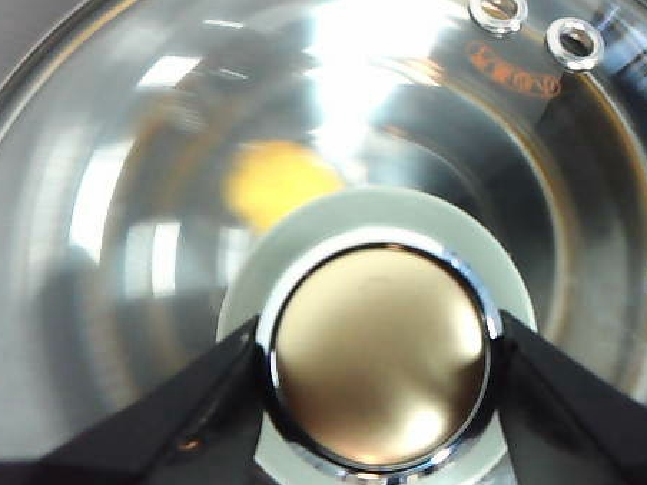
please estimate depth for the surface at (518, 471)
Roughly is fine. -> 11 centimeters
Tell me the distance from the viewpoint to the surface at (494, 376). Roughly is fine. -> 12 centimeters
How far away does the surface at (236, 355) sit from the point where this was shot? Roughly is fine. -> 11 centimeters
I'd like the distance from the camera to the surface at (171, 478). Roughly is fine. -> 8 centimeters
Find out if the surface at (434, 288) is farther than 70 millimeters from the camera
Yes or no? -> yes
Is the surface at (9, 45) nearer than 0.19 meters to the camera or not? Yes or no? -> no
